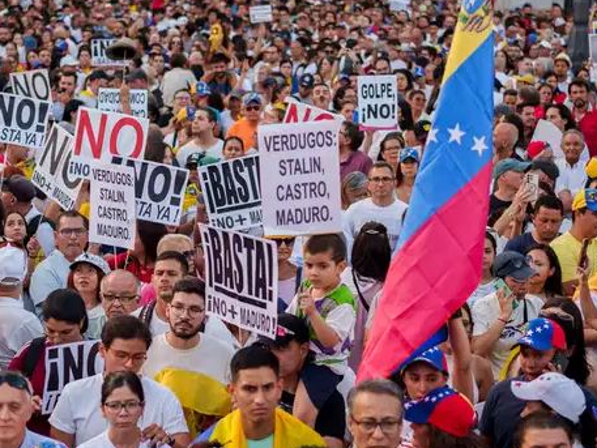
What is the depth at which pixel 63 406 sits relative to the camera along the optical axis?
28.2 feet

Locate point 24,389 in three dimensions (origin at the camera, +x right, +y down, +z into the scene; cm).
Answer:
(-123, 75, 788)

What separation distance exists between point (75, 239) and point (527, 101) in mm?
8760

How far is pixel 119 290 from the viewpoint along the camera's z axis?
10.0m

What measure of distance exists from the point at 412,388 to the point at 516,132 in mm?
8106

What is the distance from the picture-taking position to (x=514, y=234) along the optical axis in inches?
523

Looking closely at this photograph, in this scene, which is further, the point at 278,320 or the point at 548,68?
the point at 548,68

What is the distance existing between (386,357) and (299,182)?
2.98 meters

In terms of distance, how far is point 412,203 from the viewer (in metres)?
9.31

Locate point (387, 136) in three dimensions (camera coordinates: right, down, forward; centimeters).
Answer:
(80, -79, 1601)

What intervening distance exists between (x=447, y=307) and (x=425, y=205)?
2.00 feet

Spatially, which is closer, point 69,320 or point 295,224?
point 69,320

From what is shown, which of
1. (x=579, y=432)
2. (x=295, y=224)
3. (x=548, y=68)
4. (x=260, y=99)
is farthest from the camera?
(x=548, y=68)

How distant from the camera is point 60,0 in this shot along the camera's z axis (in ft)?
145

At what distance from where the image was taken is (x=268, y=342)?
9448 millimetres

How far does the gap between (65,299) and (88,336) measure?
1015 millimetres

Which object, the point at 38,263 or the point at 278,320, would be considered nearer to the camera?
the point at 278,320

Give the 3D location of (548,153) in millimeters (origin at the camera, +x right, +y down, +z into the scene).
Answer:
(2292, -648, 16452)

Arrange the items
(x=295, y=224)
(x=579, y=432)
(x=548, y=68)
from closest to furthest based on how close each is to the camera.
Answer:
(x=579, y=432), (x=295, y=224), (x=548, y=68)

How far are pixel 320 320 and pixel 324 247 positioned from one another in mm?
620

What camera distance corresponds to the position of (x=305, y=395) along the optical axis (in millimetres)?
8946

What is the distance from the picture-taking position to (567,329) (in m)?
9.40

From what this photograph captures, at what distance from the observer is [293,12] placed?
40.4m
